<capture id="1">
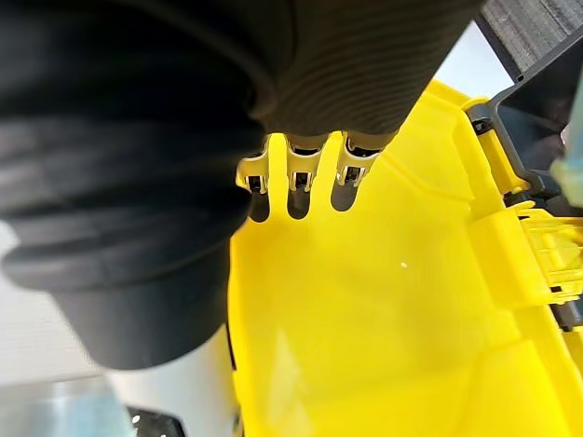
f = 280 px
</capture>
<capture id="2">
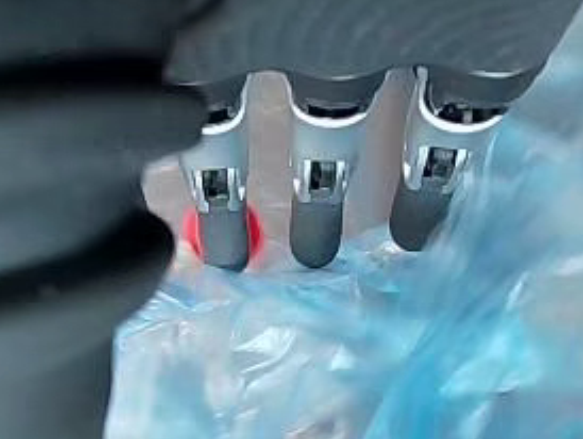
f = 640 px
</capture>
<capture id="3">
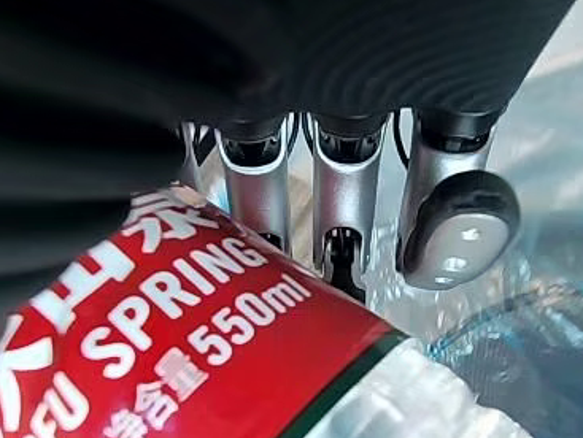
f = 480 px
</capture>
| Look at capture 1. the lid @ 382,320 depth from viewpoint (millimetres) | 208 |
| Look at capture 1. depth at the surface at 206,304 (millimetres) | 64 |
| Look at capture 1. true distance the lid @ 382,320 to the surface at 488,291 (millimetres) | 133 |
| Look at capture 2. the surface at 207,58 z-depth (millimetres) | 72 |
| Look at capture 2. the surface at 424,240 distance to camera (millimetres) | 162 |
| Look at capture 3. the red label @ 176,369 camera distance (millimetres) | 73 |
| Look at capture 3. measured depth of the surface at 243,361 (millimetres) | 73 |
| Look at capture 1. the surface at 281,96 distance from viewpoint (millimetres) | 63 |
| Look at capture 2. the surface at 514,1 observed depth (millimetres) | 73 |
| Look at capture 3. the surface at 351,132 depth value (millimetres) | 100 |
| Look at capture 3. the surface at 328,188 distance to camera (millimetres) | 124 |
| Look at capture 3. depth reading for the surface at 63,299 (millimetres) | 80 |
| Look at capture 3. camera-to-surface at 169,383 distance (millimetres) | 72 |
